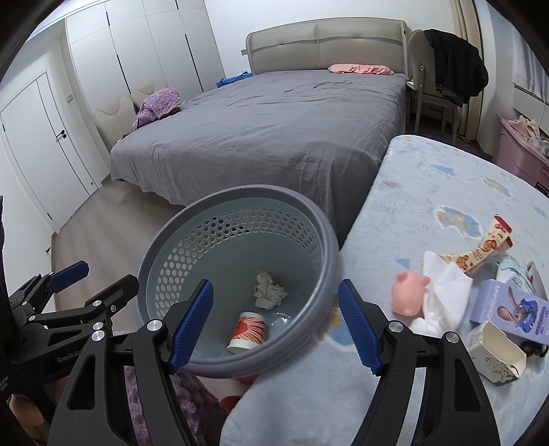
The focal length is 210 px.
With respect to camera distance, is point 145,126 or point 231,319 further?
point 145,126

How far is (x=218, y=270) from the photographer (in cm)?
39.2

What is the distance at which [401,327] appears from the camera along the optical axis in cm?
7.0

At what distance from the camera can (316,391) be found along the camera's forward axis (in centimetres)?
13.8

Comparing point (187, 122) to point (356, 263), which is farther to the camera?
point (187, 122)

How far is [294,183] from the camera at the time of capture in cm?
38.9

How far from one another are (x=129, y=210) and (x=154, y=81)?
1634 millimetres

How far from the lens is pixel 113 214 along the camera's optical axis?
4.555 feet

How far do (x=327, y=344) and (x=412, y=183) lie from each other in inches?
11.09

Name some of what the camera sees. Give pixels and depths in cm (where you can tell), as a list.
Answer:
- opened white carton [497,356]
- pale blue patterned mattress [429,192]: 26.6 cm
- white crumpled tissue [442,291]: 14.0 cm
- torn cream snack wrapper [487,247]
- red printed band [247,332]
- crumpled off-white paper wad [269,291]: 42.8 cm

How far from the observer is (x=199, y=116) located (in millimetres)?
763

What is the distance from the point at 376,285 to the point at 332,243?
0.065m

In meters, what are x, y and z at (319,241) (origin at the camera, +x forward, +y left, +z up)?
(0.233, -0.050, -0.008)

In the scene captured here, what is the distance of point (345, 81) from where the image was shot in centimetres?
96.6

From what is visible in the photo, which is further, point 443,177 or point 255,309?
point 255,309

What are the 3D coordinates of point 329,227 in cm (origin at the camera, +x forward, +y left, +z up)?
(22.5, -5.8, 0.7)

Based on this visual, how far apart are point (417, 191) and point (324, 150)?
6.90 inches

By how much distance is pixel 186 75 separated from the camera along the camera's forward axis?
6.539 ft
